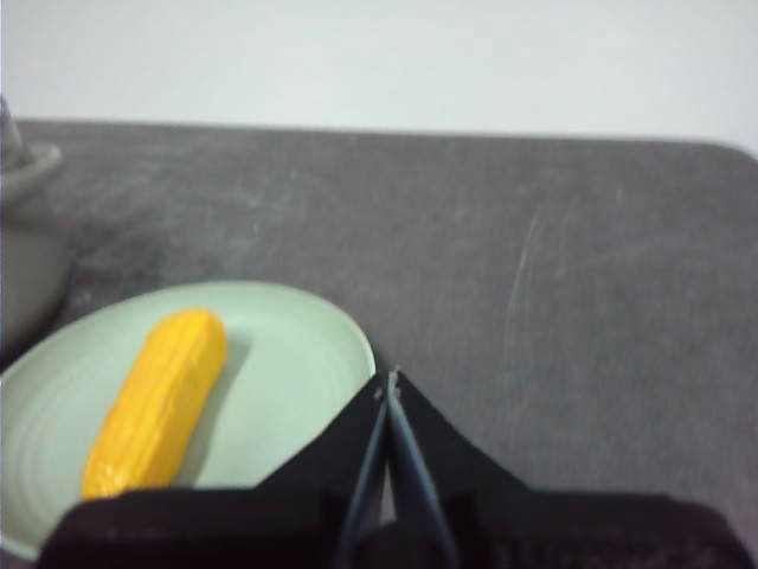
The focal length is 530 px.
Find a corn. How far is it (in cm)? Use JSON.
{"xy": [160, 397], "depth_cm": 25.5}
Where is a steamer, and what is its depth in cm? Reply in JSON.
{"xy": [24, 238], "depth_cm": 30.9}
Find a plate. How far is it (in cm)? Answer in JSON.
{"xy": [296, 356], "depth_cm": 33.0}
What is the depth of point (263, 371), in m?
0.321
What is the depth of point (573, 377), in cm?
31.9
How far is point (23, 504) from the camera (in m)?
0.240
